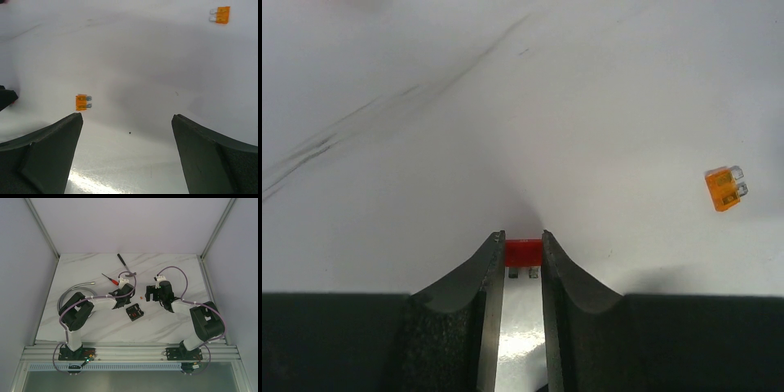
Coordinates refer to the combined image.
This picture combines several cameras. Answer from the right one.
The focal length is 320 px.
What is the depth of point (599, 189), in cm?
15.4
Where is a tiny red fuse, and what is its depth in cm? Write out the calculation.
Position in the image: (523, 251)
Edges: (523, 239), (523, 267)
Apparent size = 267 - 239 = 28 px
True size ~ 1.3 cm
Distance from the camera = focal length * true size / apparent size = 320 * 1.3 / 28 = 14.9 cm
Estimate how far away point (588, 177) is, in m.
0.153
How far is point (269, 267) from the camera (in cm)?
14.6
